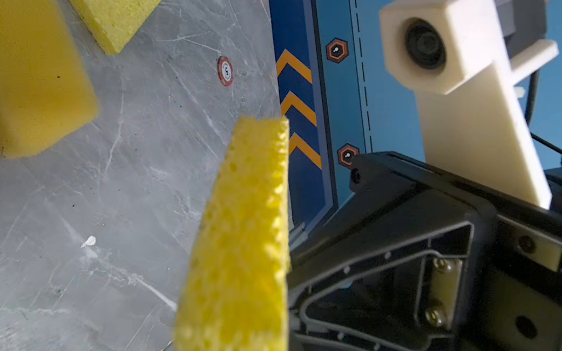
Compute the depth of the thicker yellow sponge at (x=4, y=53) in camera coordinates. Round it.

8 inches

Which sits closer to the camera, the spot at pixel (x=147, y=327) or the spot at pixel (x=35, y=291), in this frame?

The spot at pixel (x=35, y=291)

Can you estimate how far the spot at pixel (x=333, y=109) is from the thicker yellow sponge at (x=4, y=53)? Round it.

24 inches

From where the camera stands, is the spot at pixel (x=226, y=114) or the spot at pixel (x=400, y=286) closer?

The spot at pixel (x=400, y=286)

